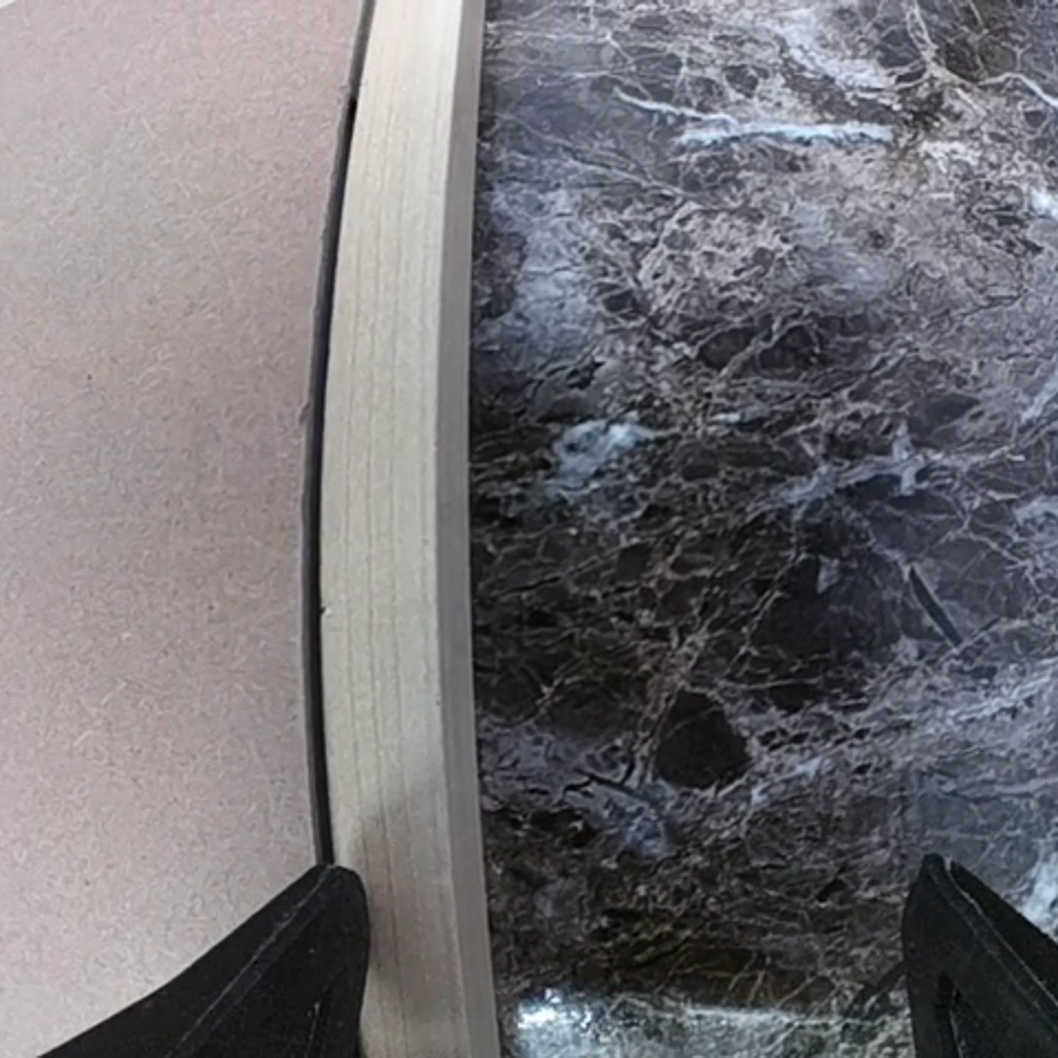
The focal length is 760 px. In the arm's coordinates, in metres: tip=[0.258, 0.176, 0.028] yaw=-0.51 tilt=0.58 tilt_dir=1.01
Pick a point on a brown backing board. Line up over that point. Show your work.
Brown backing board: pixel (131, 441)
Going straight down, the gripper lands at: (626, 853)
Offset right in the picture ~ -0.091 m
Offset up in the picture ~ 0.072 m
Picture right, in the arm's axes = (cos(yaw), sin(yaw)) = (cos(-0.51), sin(-0.51)) = (0.873, -0.488)
Picture up, in the arm's axes = (-sin(yaw), cos(yaw)) = (0.488, 0.873)
Move = offset right * picture right + offset up * picture up = -0.091 * (0.873, -0.488) + 0.072 * (0.488, 0.873) = (-0.044, 0.107) m
Target = tip + move = (0.258, 0.176) + (-0.044, 0.107) = (0.214, 0.283) m
Distance to move = sqrt((-0.044)**2 + 0.107**2) = 0.116 m
Lined up to begin with (within 0.02 m)? 0.116 >= 0.02, so no
